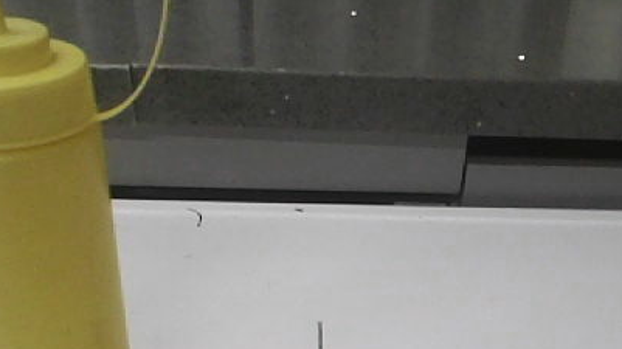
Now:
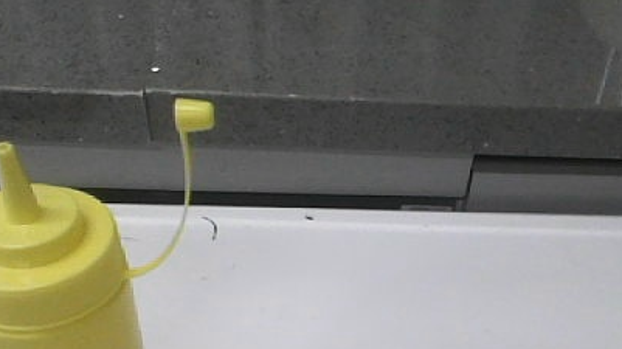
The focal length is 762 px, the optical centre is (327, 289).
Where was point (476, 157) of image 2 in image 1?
[470, 142]
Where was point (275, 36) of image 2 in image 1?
[264, 35]
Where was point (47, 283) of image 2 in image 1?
[4, 90]
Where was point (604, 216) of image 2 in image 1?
[604, 209]
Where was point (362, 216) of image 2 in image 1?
[354, 208]
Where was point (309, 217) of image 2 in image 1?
[299, 210]
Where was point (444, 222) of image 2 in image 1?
[439, 213]
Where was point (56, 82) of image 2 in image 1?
hidden
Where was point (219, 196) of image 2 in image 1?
[207, 192]
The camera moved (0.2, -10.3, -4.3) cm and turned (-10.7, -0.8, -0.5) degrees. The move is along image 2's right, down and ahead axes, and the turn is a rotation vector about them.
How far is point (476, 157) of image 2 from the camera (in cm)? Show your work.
Same point in image 1: (470, 142)
Lens distortion: small
With the camera's turn undone = (470, 142) rotated by (10.7, 0.8, 0.5) degrees = (491, -12)
Shift in y = -12 - 157 = -169 px
Pixels from centre = -12 - 289 = -301 px
Depth = (focal length × move down - pixels from centre × move ahead) / shift = (762 × (-10.3) - (-301) × (-4.3)) / (-169) = (-7848.6 - 1294.3) / (-169) = -9142.9 / (-169) = 54.1 cm
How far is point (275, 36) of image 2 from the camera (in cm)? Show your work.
Same point in image 1: (264, 35)
Lens distortion: small
With the camera's turn undone = (264, 35) rotated by (10.7, 0.8, 0.5) degrees = (273, -136)
Shift in y = -136 - 36 = -172 px
Pixels from centre = -136 - 289 = -425 px
Depth = (focal length × move down - pixels from centre × move ahead) / shift = (762 × (-10.3) - (-425) × (-4.3)) / (-172) = (-7848.6 - 1827.5) / (-172) = -9676.1 / (-172) = 56.3 cm
